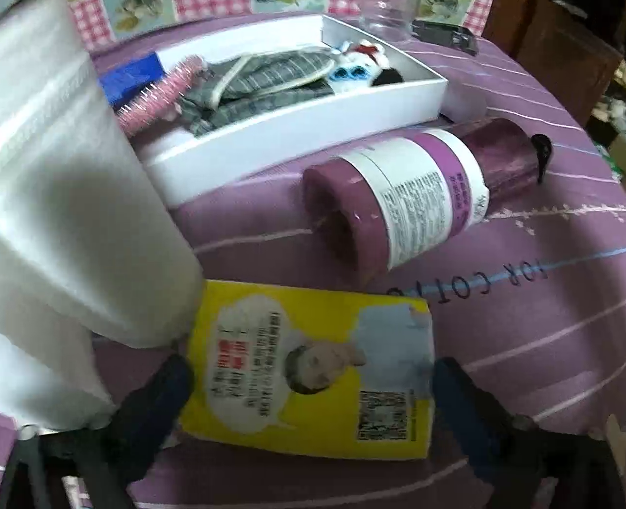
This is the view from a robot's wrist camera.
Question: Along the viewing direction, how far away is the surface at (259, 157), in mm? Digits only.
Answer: 170

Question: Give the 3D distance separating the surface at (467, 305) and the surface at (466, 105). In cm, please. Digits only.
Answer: 20.9

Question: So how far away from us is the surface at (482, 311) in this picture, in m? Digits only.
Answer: 0.138

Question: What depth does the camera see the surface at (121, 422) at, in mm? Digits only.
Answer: 60

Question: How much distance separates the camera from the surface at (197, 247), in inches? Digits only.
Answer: 6.1

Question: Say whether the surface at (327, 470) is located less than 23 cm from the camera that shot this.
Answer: Yes.

